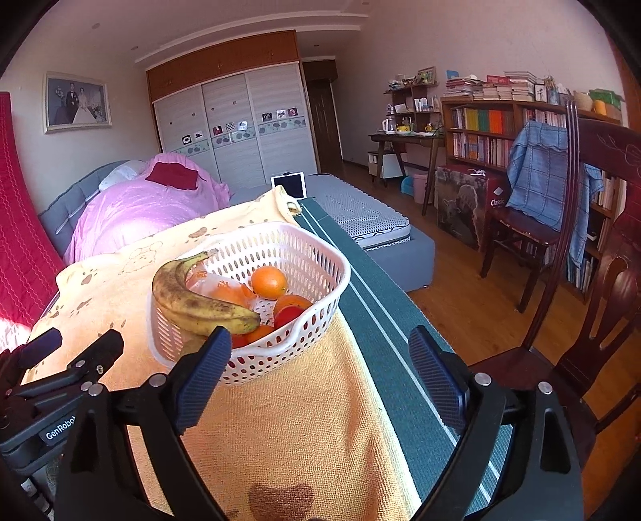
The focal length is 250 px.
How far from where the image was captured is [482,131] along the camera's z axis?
141.2 centimetres

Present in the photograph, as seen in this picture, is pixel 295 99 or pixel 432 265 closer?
pixel 432 265

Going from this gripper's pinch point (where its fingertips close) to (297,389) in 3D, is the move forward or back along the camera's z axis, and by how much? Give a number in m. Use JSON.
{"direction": "forward", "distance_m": 0.047}

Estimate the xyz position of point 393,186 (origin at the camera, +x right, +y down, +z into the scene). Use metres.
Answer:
(1.032, -1.042, 3.130)

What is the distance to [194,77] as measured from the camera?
256.8 centimetres

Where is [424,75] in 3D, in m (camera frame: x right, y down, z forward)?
(1.144, -2.012, 1.894)

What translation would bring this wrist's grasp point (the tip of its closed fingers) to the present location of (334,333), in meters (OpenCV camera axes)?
(0.015, 0.028, 0.090)

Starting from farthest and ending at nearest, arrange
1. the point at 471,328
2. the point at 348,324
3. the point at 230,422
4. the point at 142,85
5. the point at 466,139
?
the point at 142,85, the point at 466,139, the point at 471,328, the point at 348,324, the point at 230,422

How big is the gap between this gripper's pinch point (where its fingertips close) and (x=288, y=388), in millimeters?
83

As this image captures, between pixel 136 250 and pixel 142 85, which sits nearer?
pixel 136 250

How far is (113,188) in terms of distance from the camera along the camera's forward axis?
112.4cm

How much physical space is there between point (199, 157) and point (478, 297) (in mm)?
3849

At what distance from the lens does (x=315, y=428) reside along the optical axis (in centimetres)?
14.5

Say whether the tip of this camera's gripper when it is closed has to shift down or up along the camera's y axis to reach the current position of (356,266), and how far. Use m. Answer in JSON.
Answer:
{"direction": "up", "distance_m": 0.032}

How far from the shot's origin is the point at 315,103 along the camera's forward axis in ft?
15.60

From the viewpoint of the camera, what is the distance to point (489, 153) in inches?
57.20

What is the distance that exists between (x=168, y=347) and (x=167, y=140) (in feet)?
13.31

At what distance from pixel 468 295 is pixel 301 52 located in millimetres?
5299

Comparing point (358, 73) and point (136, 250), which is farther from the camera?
point (358, 73)

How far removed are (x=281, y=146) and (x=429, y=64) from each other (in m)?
2.44

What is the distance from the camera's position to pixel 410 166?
2887mm

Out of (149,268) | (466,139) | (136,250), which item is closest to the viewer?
(149,268)

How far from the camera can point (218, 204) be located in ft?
5.99

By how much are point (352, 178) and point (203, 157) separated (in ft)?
7.81

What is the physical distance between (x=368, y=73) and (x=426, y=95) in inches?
60.38

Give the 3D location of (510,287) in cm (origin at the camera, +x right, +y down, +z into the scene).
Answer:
(112.6, 14.5, 110.7)

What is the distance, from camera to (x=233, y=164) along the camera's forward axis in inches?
133.85
